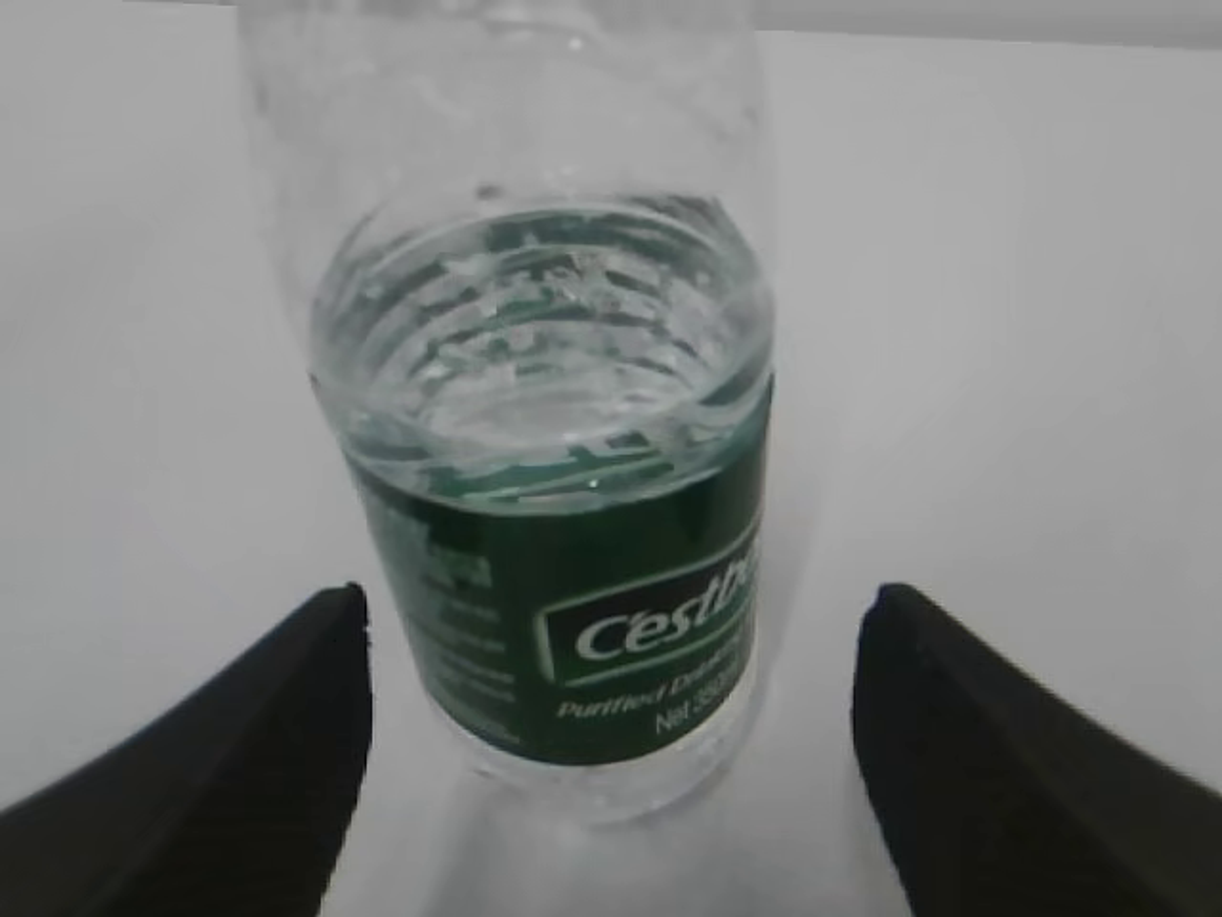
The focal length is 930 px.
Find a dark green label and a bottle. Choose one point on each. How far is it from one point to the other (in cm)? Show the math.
Dark green label: pixel (579, 639), depth ~ 11.9 cm
Bottle: pixel (506, 457), depth ~ 10.5 cm
Difference across the image ~ 2.5 cm
Depth difference = 11.9 - 10.5 = 1.4 cm
Total distance = sqrt(difference across the image**2 + depth difference**2) = sqrt(2.5**2 + 1.4**2) = 2.9 cm
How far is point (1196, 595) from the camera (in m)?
0.184
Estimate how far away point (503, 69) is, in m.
0.411
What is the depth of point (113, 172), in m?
0.370
